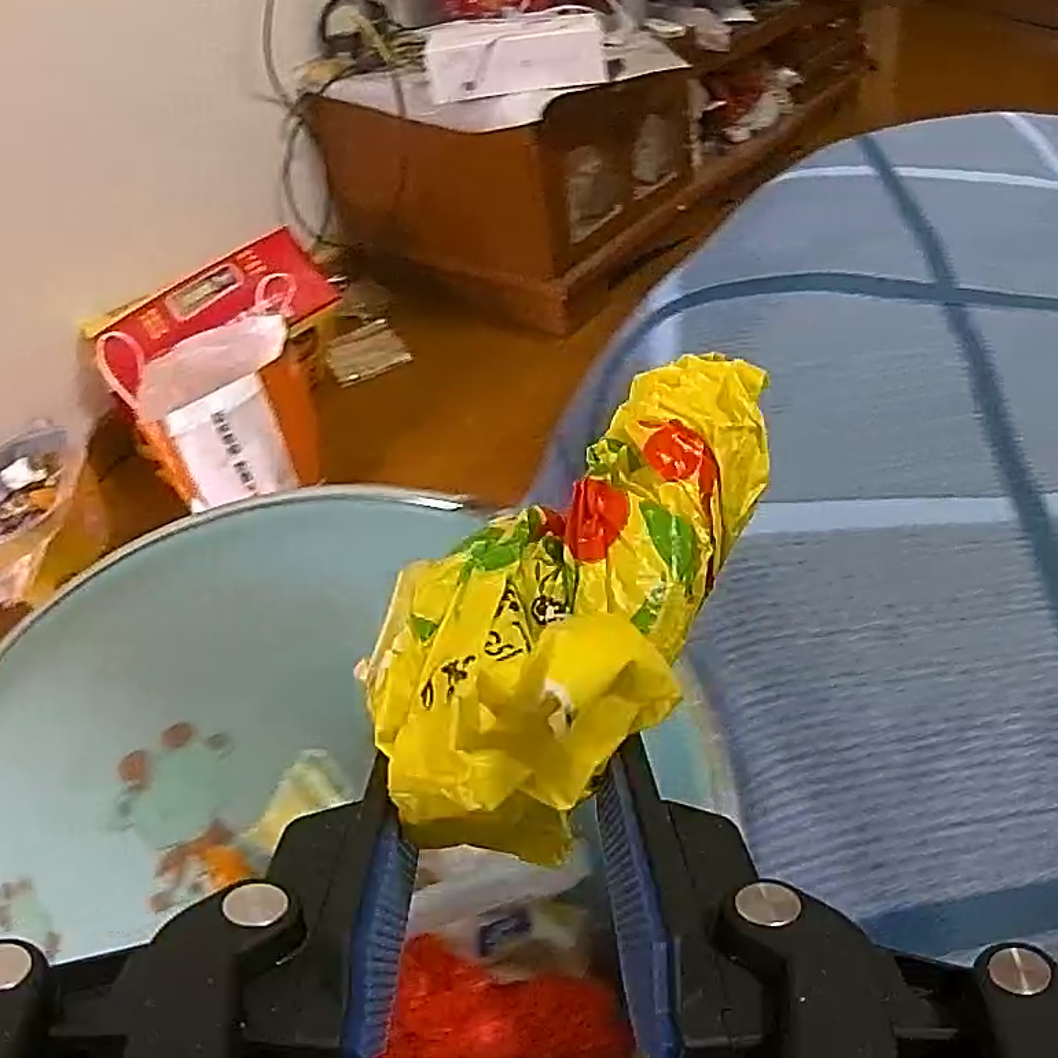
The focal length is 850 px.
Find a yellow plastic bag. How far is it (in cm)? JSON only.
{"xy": [579, 642], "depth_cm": 8.9}
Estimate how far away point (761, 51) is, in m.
1.57
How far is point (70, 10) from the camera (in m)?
0.92
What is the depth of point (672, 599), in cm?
11.7
